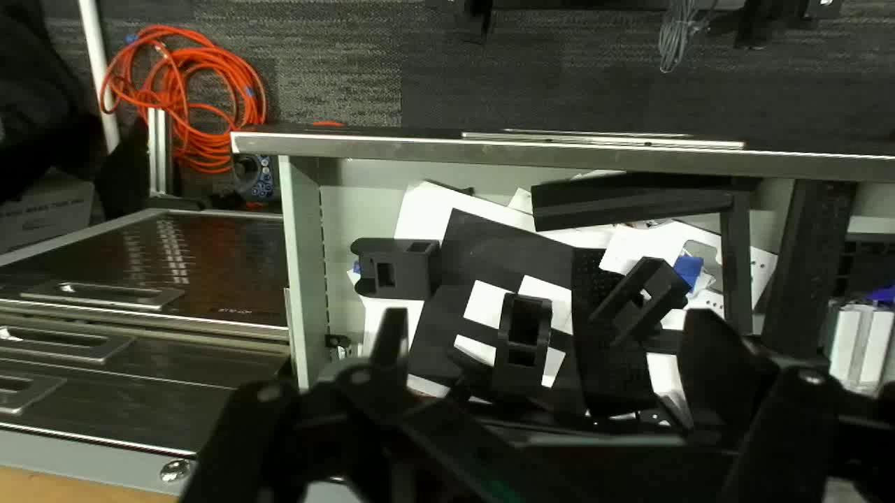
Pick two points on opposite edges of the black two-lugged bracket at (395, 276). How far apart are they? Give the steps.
Physical size ≈ 5.3 cm
Opposite edges: (394, 298), (397, 239)
Size in the image = sqrt((397 - 394)^2 + (298 - 239)^2) = 59 px
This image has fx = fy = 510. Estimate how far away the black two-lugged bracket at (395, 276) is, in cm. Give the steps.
Distance = focal length * physical size / size in the image = 510 * 5.3 / 59 = 45.8 cm
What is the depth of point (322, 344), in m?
0.525
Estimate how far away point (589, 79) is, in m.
1.066
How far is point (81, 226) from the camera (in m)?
1.348
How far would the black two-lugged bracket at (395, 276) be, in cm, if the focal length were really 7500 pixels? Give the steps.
Distance = focal length * physical size / size in the image = 7500 * 5.3 / 59 = 673.7 cm
